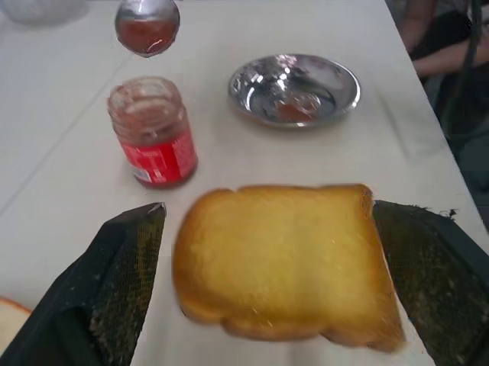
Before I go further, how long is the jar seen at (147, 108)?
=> 9.1 centimetres
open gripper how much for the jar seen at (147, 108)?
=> 5.5 centimetres
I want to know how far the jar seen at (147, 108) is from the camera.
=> 22.6 centimetres
